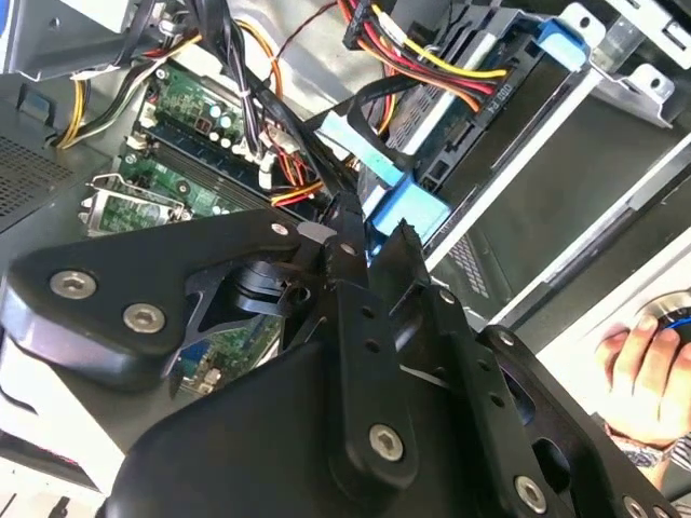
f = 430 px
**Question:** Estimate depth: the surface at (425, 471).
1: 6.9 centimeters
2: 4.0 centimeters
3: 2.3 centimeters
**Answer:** 1

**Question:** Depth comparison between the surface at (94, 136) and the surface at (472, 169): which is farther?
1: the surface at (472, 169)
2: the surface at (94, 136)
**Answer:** 2

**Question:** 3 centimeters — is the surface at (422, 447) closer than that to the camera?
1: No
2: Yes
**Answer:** 1

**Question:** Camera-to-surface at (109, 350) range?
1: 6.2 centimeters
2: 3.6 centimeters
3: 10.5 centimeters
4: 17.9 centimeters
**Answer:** 1

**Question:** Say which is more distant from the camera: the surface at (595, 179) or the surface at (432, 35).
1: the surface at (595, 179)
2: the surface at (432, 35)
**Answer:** 2

